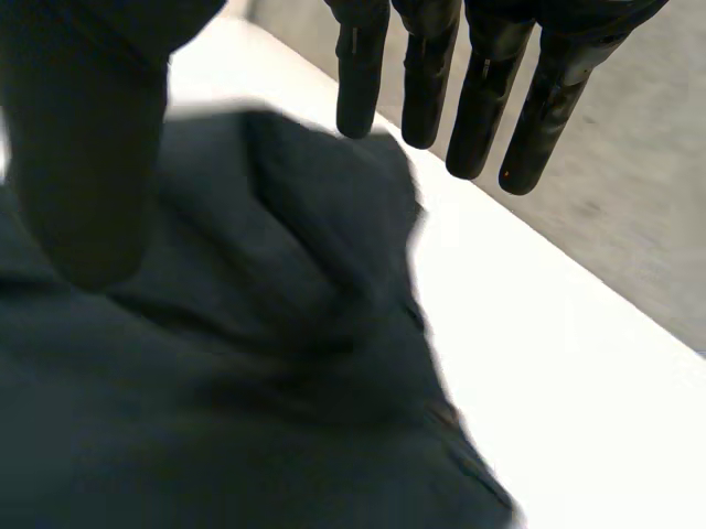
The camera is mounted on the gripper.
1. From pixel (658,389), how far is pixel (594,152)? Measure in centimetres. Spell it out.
thirty-two centimetres
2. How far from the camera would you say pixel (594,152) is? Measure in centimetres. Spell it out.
sixty centimetres
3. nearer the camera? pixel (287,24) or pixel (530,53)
pixel (530,53)
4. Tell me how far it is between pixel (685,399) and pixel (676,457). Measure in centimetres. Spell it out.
ten centimetres
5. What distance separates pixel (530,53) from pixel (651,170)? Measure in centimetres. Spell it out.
twenty-three centimetres
